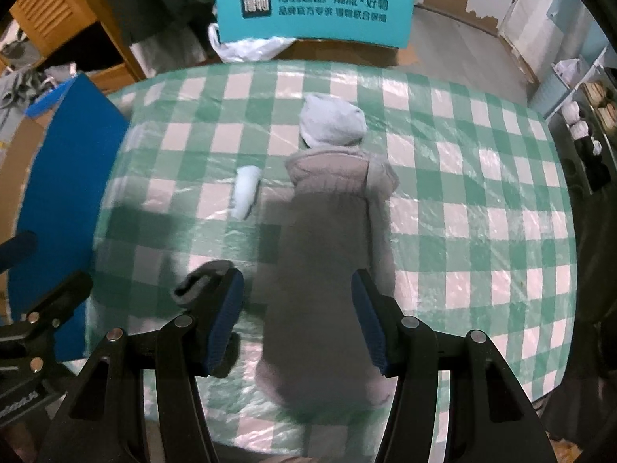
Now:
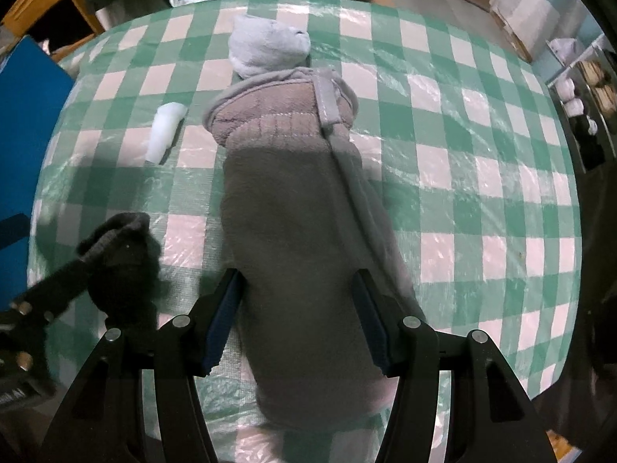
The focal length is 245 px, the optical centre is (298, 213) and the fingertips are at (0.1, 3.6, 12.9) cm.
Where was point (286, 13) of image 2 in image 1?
[338, 83]
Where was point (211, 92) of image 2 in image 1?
[281, 157]
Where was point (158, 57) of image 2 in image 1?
[224, 115]
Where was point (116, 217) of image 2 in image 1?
[207, 264]
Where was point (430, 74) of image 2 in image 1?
[454, 139]
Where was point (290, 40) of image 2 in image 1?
[355, 123]
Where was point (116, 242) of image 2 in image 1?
[209, 285]
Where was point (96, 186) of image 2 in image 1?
[177, 233]
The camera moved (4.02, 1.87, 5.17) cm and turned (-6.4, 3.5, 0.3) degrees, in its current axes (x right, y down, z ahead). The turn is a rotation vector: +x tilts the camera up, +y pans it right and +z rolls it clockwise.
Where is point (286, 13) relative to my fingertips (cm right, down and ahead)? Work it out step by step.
Match in image 1: (338, 83)
Lens distortion: too large to triangulate
Depth ≈ 17.4 cm
Right of the camera ≈ -1.2 cm
Down from the camera ≈ -19.0 cm
From the fingertips = (right, down, depth) - fingertips = (-1.2, -19.0, 17.4) - (0.1, 3.6, 12.9) = (-1.3, -22.6, 4.5) cm
Would the fingertips close on that exact spot? no
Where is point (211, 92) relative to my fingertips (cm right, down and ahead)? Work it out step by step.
Match in image 1: (281, 157)
Lens distortion: too large to triangulate
Depth ≈ 17.1 cm
Right of the camera ≈ -7.0 cm
Down from the camera ≈ -9.8 cm
From the fingertips = (right, down, depth) - fingertips = (-7.0, -9.8, 17.1) - (0.1, 3.6, 12.9) = (-7.1, -13.4, 4.2) cm
Would the fingertips close on that exact spot? no
